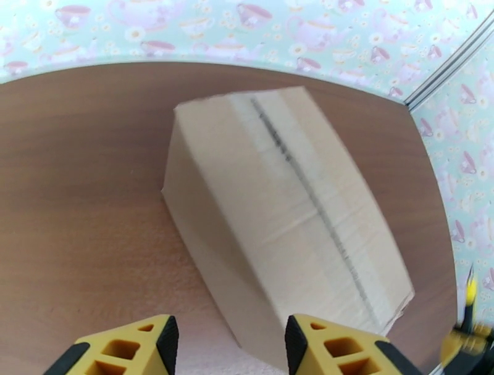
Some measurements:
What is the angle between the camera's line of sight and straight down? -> 28°
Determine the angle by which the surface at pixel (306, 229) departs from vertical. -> 89°
